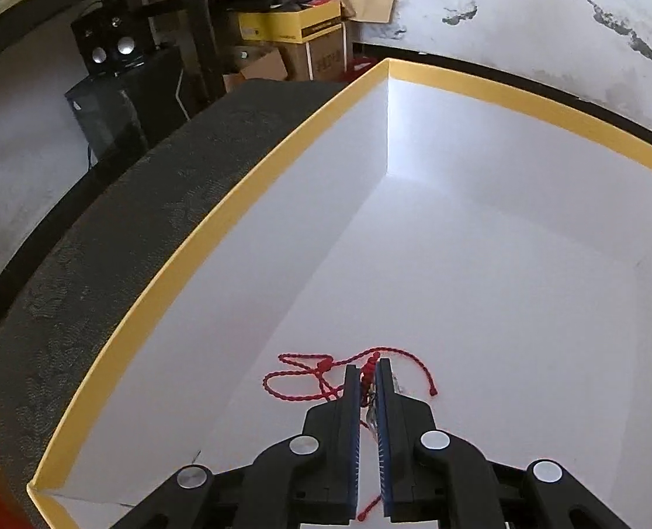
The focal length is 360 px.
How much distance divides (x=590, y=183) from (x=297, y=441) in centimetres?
24.5

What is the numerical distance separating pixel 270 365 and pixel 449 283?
4.95 inches

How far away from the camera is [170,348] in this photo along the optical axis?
0.134 m

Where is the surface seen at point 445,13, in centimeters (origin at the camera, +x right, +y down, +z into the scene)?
(44.6, -102.6, 112.6)

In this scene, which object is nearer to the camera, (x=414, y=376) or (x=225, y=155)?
(x=414, y=376)

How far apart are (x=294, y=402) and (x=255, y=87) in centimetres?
41.2

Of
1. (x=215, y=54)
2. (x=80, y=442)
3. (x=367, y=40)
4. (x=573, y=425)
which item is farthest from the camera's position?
(x=367, y=40)

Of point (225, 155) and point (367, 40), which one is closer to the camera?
point (225, 155)

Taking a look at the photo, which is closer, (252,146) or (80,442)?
(80,442)

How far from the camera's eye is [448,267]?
23.4 centimetres

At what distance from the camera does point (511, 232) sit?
247 millimetres

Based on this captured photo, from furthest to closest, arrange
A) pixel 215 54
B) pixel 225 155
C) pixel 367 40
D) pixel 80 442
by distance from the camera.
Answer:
pixel 367 40
pixel 215 54
pixel 225 155
pixel 80 442

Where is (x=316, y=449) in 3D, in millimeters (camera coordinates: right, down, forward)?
(-3, 42, 75)

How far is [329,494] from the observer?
0.065 meters

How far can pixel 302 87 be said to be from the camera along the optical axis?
43.2 centimetres

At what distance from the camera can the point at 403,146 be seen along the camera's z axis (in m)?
0.269

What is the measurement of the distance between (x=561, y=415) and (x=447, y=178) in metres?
0.195

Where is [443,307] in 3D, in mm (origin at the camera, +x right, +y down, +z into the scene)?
(73, 27, 216)

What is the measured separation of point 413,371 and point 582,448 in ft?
0.384

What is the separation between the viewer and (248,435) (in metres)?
0.180

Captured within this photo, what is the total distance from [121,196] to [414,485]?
37.1cm

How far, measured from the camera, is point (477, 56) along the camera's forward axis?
1201 mm

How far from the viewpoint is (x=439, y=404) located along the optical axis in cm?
18.1
